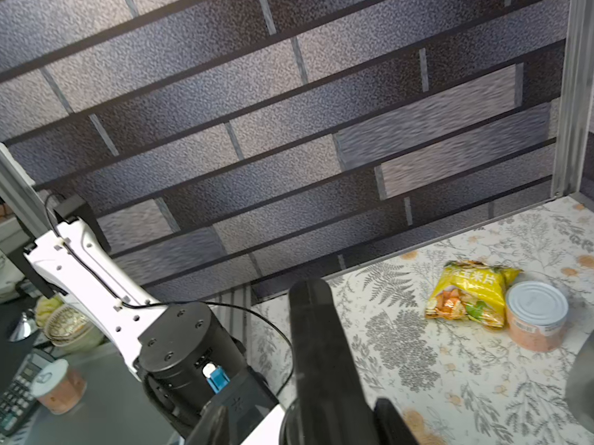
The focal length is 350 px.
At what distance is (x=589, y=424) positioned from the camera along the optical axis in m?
0.427

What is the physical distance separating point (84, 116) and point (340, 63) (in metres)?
0.433

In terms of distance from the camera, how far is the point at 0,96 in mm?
551

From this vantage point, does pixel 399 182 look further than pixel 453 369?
Yes

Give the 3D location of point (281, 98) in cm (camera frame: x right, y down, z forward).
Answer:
(-2.7, -19.9, 60.9)

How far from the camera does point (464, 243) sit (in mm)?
717

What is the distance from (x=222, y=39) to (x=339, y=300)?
48.2 centimetres

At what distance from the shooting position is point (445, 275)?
0.628m

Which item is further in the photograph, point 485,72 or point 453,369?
point 485,72

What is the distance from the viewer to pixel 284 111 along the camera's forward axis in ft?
2.039

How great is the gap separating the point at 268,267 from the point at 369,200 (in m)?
0.262

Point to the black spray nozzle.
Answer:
[317,365]

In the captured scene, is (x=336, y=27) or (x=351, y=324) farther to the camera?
(x=351, y=324)

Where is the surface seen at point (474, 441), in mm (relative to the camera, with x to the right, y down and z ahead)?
(229, 264, 460)

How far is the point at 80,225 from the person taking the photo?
368 millimetres

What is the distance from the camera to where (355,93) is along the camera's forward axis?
2.043 feet

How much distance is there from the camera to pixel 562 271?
603 mm

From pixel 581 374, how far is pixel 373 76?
490 mm
